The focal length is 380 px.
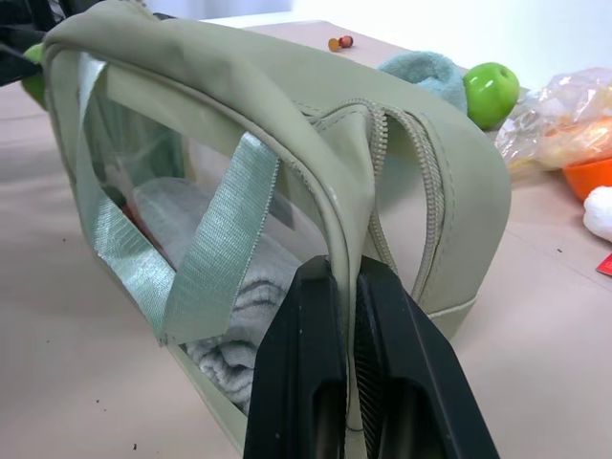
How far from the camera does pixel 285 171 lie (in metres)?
0.10

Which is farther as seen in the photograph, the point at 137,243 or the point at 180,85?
the point at 137,243

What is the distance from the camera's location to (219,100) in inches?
4.49

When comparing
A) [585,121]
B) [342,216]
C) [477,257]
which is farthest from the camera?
[585,121]

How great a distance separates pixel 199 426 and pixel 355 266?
152mm

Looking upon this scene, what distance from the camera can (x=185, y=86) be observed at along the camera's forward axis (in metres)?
0.12

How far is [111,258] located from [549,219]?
34.8cm

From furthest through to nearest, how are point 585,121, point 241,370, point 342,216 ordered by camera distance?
1. point 585,121
2. point 241,370
3. point 342,216

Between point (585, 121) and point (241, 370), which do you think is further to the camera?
point (585, 121)

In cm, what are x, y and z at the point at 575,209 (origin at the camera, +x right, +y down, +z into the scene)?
(25.0, -1.8, 34.2)

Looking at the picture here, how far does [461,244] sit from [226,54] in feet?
0.29

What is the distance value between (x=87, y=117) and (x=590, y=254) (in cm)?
36.1

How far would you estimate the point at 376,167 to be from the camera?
96mm

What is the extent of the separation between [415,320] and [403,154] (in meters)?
0.05

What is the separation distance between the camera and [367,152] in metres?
0.09

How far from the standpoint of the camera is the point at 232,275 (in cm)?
12.1

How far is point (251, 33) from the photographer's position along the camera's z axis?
0.15 m

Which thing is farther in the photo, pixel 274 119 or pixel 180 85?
pixel 180 85

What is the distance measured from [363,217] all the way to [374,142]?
24 millimetres

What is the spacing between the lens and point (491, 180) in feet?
0.37

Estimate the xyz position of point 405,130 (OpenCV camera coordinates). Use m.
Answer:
(0.028, -0.026, 0.100)

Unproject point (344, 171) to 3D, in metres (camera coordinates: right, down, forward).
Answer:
(0.010, -0.014, 0.089)

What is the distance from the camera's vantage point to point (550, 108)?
31.7 cm
